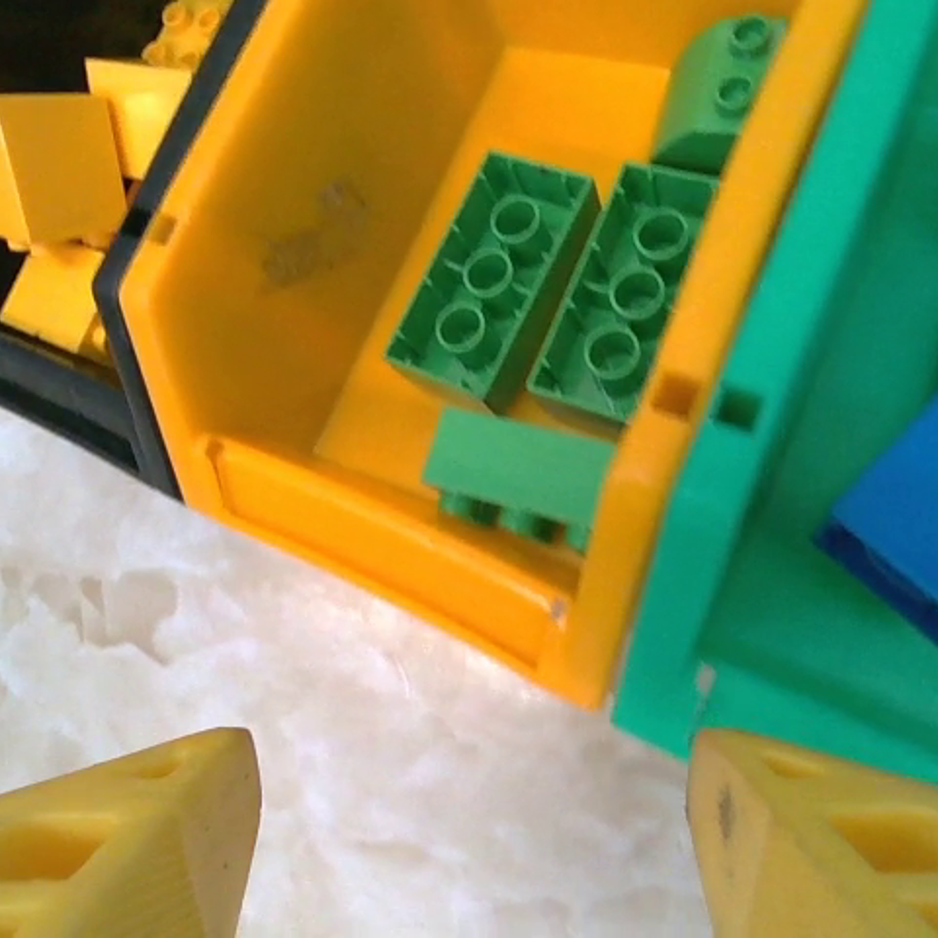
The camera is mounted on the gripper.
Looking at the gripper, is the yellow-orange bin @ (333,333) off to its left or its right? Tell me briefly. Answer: For the yellow-orange bin @ (333,333), it's left.
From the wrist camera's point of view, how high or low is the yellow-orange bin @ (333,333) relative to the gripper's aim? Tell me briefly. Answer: I'd say 15 millimeters up.
